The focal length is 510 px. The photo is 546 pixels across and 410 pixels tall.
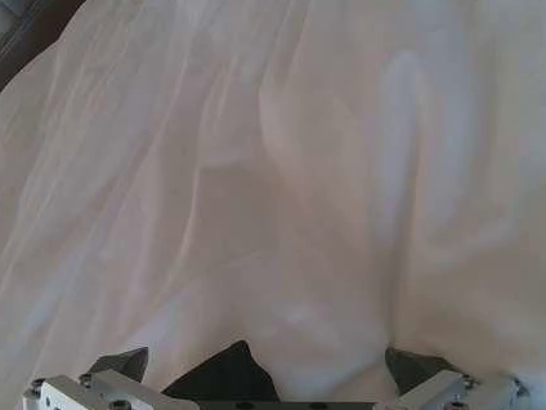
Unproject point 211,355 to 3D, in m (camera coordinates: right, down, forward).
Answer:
(-0.028, 0.070, 0.229)

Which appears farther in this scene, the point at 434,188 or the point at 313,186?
the point at 313,186

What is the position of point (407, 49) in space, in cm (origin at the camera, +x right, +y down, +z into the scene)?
(6.4, -7.4, 25.0)

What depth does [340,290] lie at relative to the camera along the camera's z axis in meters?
0.208

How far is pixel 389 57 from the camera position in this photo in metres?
0.255

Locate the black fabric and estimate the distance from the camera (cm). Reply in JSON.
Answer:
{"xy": [227, 378], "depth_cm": 20.1}

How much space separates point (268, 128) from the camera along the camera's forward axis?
0.302 metres

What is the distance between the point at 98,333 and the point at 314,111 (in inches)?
7.32

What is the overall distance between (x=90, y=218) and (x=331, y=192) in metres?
0.252

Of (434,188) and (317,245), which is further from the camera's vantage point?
(317,245)

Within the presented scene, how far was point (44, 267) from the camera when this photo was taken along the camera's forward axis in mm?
410

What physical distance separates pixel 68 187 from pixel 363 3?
0.330m

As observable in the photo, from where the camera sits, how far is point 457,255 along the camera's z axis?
0.594 ft

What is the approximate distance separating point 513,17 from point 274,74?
0.142 metres

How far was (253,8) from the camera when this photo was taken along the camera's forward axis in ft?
1.411

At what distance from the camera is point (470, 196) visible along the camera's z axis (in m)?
0.191

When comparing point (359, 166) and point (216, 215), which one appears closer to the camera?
point (359, 166)

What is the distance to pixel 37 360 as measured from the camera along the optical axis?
33.2 centimetres
